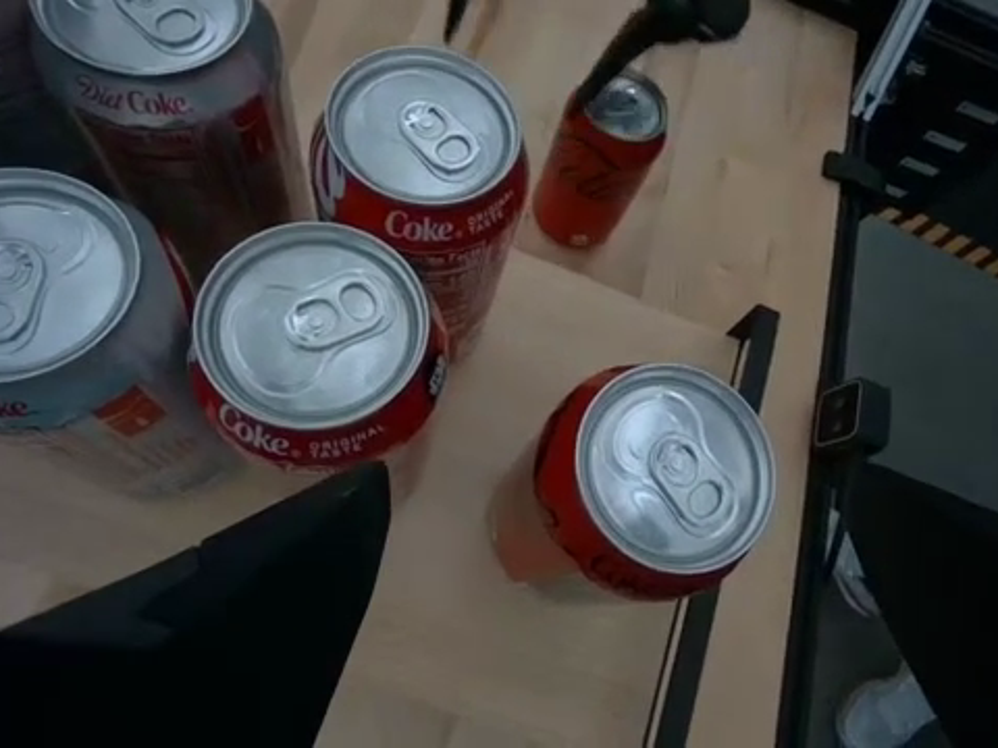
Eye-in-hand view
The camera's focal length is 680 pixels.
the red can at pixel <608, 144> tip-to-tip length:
5.0 inches
